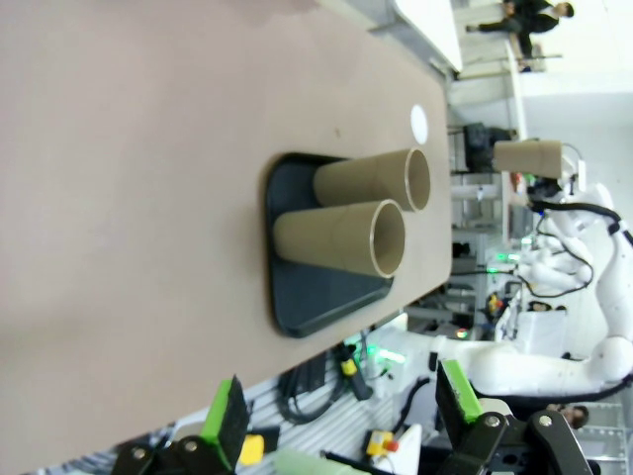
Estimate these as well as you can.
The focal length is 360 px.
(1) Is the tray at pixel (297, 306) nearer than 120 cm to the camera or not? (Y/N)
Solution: Y
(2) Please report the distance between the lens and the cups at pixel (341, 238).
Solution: 38.9 cm
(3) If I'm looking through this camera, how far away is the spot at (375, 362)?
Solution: 95.8 cm
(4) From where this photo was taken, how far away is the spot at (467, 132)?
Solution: 309.2 cm
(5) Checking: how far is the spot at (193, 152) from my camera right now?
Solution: 37.6 cm
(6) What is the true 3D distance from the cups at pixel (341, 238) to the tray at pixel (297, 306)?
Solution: 16.8 cm
